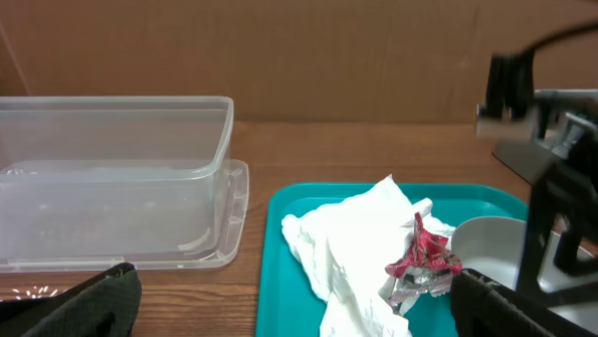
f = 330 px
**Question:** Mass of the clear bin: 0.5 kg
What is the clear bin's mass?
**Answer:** The clear bin's mass is 0.5 kg.

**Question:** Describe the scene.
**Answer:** A teal tray sits on a brown wooden surface, holding a crumpled white napkin, a crumpled red and silvery wrapper and a rounded white or grey object. A clear plastic bin stands to the left. Dark gripper parts show at the lower edge, and a blurry black mechanical part hangs at the right.

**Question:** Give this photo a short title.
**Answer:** Teal tray beside a clear bin

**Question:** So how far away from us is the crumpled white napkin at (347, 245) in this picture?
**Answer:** Roughly 30.4 cm.

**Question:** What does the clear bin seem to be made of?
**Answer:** It seems to be made of clear plastic.

